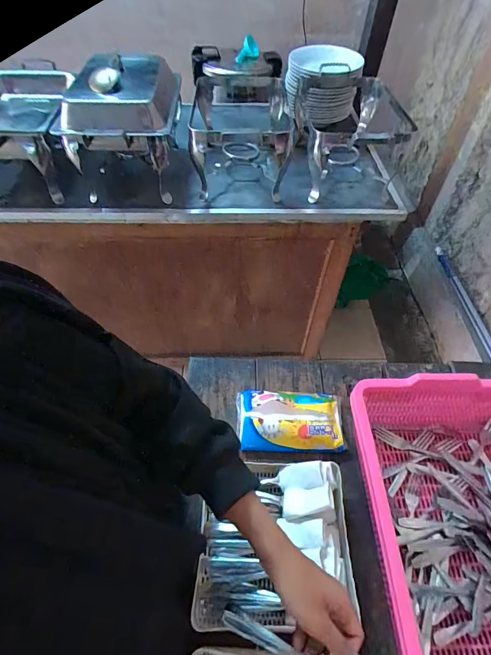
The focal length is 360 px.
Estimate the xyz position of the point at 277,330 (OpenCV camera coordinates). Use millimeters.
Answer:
(115, 9, 1299)

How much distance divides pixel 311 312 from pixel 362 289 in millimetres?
442

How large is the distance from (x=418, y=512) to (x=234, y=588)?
0.298 meters

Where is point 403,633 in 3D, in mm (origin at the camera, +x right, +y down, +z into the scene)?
(185, 359, 428)

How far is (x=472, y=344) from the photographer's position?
1.549 meters

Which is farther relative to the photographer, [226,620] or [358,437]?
[358,437]

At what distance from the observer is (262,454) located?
640 mm

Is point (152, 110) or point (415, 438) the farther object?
point (152, 110)

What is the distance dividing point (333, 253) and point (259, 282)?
0.240 metres

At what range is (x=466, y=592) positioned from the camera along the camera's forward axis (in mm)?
491

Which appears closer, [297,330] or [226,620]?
[226,620]

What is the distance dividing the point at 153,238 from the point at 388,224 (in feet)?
4.890

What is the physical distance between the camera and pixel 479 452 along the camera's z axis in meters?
0.621

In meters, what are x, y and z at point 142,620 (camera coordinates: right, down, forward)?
(-0.131, 0.373, 0.465)

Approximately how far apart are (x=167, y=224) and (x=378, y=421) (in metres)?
0.664

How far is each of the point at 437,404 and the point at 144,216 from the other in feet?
2.485

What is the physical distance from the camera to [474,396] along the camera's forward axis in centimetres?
61.2

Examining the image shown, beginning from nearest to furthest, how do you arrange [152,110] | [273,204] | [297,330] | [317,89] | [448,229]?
[152,110] < [273,204] < [317,89] < [297,330] < [448,229]

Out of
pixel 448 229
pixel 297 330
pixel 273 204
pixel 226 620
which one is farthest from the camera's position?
pixel 448 229

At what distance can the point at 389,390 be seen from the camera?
60.3 cm

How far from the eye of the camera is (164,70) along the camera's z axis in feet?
2.813

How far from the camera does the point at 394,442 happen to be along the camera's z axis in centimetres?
63.3

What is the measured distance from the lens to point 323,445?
62.5 centimetres
